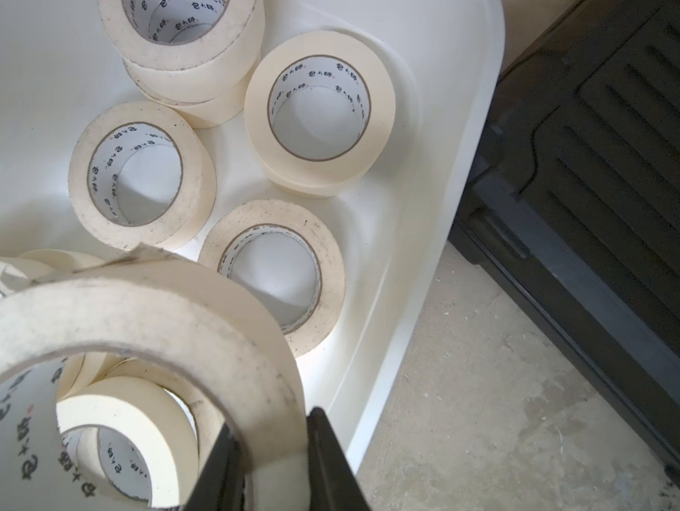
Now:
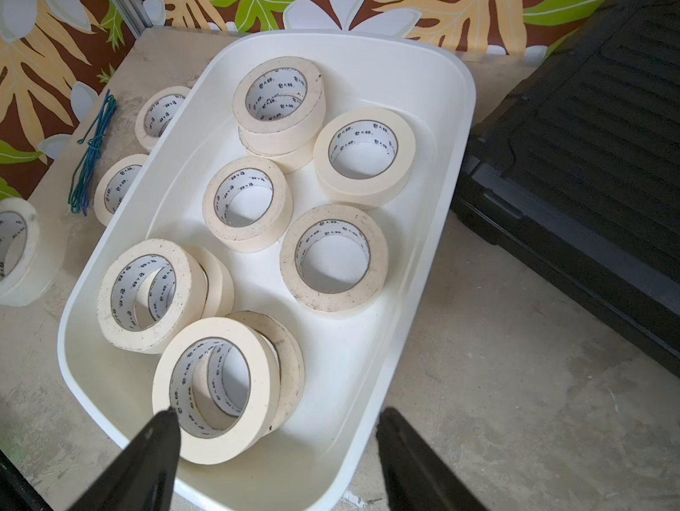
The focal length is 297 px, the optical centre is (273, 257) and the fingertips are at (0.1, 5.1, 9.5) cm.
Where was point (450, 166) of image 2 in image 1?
[452, 176]
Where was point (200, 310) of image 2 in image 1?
[74, 373]
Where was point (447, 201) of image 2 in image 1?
[443, 238]
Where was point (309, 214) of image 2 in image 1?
[238, 213]
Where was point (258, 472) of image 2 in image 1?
out of view
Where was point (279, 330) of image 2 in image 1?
[195, 386]
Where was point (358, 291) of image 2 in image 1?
[303, 336]
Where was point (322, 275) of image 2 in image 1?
[256, 291]
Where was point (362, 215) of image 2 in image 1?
[314, 221]
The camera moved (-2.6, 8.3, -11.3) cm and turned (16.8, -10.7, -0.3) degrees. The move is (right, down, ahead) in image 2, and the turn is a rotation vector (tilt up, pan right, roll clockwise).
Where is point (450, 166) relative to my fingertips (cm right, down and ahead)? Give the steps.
Same point in image 1: (452, 176)
Lens distortion: small
Without the rotation = (452, 176) rotated by (-16.8, 10.7, 0.3) degrees = (529, 261)
Shift in y = 261 - 166 = 95 px
Pixels from centre = 261 - 257 = 4 px
Depth = (focal length * move down - pixels from centre * move ahead) / shift = (297 * 8.3 - 4 * (-11.3)) / 95 = (2465.1 - (-45.2)) / 95 = 2510.3 / 95 = 26.4 cm
Right of the camera ≈ 15.7 cm
Down from the camera ≈ -7.6 cm
From the fingertips = (right, down, depth) - fingertips = (15.7, -7.6, 26.4) - (0.1, 5.1, 9.5) = (15.6, -12.7, 16.9) cm
Between the fingers? no
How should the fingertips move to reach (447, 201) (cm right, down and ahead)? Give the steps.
Same point in image 1: (443, 238)
Lens distortion: small
Without the rotation = (443, 238) rotated by (-16.8, 10.7, 0.3) degrees = (533, 331)
Shift in y = 331 - 201 = 130 px
Pixels from centre = 331 - 257 = 74 px
Depth = (focal length * move down - pixels from centre * move ahead) / shift = (297 * 8.3 - 74 * (-11.3)) / 130 = (2465.1 - (-836.2)) / 130 = 3301.3 / 130 = 25.4 cm
Right of the camera ≈ 14.9 cm
Down from the camera ≈ -4.4 cm
From the fingertips = (right, down, depth) - fingertips = (14.9, -4.4, 25.4) - (0.1, 5.1, 9.5) = (14.8, -9.5, 15.9) cm
Between the fingers? no
